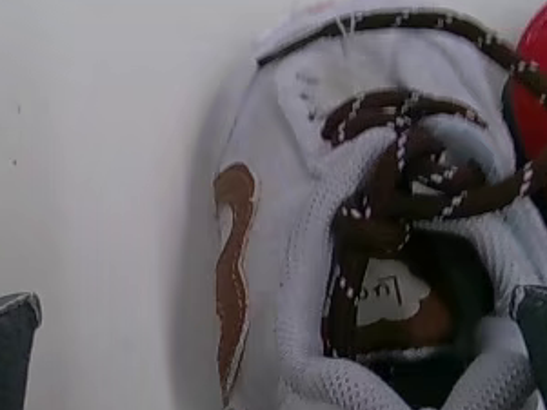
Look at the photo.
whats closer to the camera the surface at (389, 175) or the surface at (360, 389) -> the surface at (360, 389)
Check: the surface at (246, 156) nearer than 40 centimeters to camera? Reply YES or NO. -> YES
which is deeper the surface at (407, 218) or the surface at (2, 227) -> the surface at (2, 227)
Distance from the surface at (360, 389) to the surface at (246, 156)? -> 7.6 centimeters
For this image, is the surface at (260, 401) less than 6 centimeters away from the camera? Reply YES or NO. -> NO
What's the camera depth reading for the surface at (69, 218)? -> 19.2 centimeters
